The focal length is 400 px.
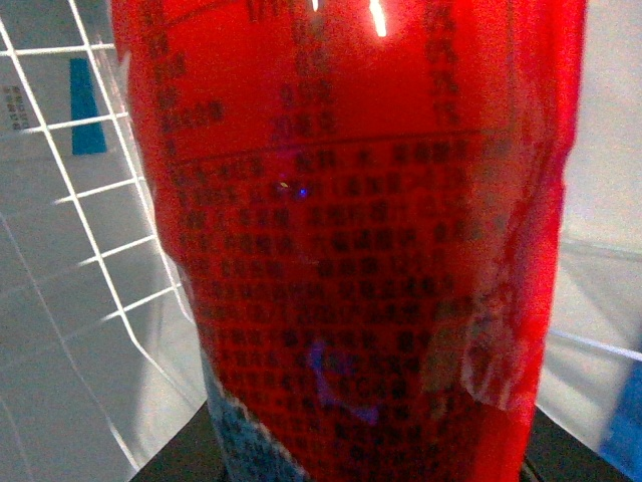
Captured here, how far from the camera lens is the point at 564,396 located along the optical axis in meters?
0.219

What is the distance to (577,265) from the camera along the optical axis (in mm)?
322

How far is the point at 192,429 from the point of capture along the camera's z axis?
0.231 feet

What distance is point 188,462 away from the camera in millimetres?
63

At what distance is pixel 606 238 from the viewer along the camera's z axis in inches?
13.44
